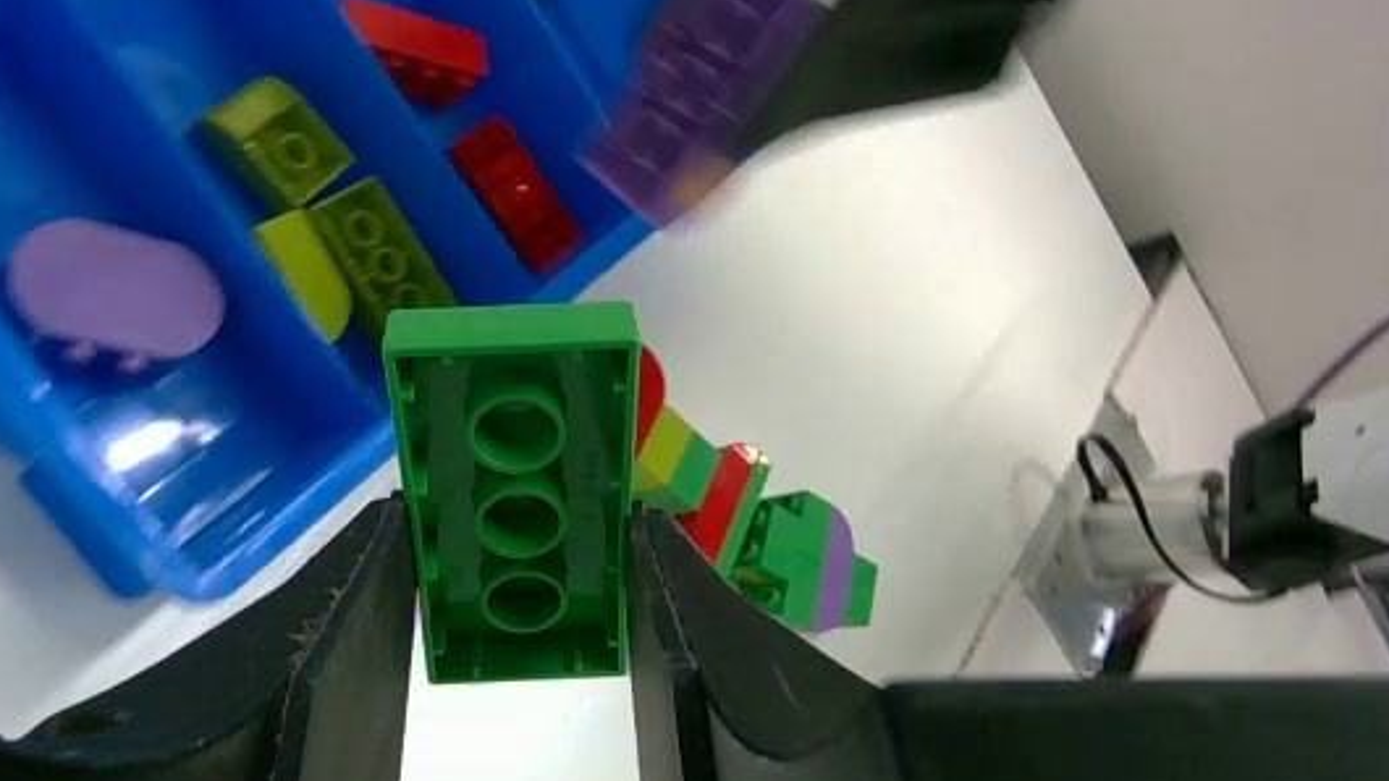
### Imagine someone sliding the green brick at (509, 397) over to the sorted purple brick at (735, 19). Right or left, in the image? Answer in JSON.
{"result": "right"}

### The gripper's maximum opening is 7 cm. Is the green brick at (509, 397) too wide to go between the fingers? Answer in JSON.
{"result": false}

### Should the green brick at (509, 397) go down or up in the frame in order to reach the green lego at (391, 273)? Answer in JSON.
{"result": "up"}

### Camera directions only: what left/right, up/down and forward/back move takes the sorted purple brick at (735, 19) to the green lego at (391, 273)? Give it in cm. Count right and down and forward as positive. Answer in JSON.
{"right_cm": -10.9, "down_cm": 4.7, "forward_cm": 13.5}

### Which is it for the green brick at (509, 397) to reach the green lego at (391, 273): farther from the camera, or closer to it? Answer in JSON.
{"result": "farther"}

